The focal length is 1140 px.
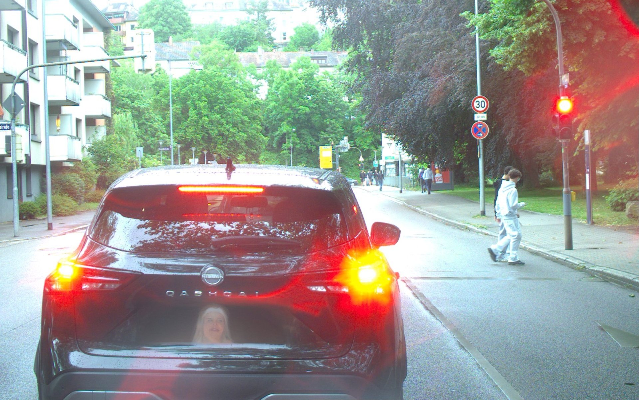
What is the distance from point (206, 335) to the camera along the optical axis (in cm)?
513

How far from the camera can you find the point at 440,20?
189 feet

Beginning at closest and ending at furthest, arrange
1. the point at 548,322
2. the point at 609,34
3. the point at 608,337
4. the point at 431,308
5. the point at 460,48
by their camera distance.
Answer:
the point at 608,337 < the point at 548,322 < the point at 431,308 < the point at 609,34 < the point at 460,48

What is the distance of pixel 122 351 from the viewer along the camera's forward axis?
5.17 m

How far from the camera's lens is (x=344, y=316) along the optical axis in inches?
204

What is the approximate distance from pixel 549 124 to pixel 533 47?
20.9 metres

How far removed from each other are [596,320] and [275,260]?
847 cm

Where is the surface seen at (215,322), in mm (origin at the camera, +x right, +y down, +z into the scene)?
(-458, 562, 5125)

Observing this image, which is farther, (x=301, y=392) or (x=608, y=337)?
(x=608, y=337)

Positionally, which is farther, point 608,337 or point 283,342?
point 608,337

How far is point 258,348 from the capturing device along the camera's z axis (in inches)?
201

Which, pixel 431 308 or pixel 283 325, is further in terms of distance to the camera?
pixel 431 308

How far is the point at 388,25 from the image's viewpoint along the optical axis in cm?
6280

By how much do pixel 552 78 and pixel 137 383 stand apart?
39101mm

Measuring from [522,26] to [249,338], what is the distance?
1179 inches

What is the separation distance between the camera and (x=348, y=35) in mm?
65305

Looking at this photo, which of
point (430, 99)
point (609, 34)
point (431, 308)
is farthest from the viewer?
point (430, 99)

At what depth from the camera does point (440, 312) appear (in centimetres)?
1326

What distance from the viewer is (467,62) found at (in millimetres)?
47310

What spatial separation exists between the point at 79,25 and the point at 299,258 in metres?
50.7

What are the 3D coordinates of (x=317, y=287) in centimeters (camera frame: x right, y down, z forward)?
(0, 41, 512)

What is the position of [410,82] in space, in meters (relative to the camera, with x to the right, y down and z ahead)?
(4.76, -5.75, 58.04)

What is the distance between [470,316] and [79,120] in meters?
44.2
